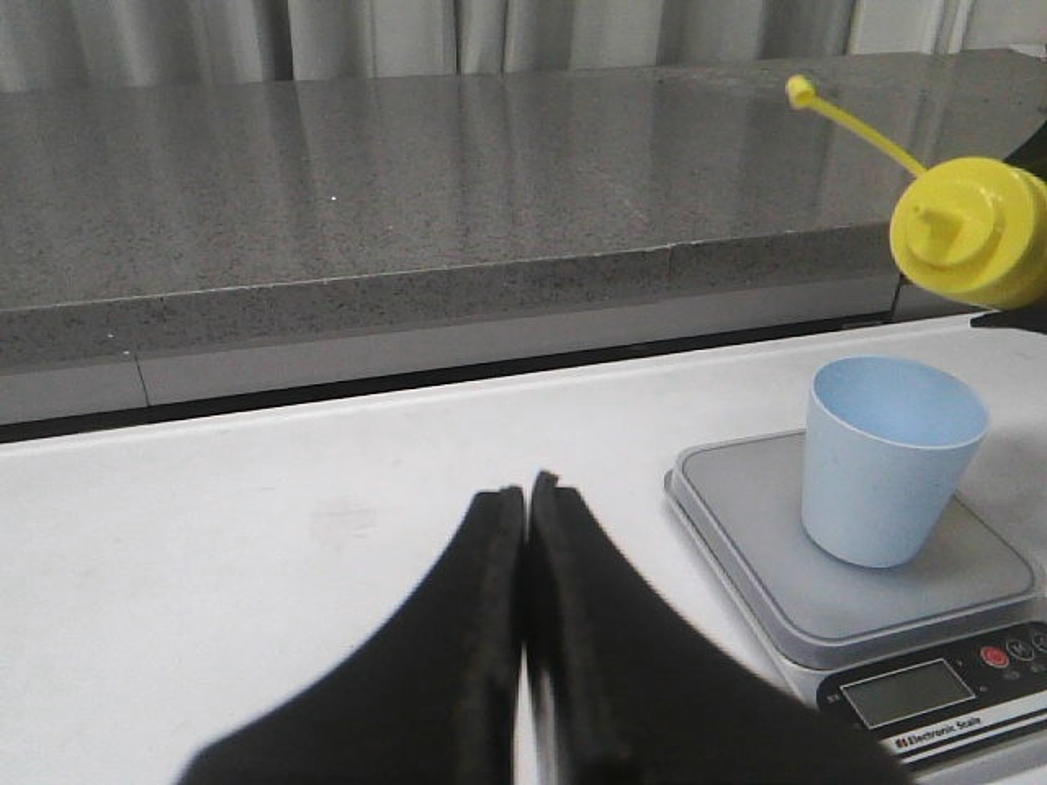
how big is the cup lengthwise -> 10.0cm
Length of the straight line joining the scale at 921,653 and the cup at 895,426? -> 10.6cm
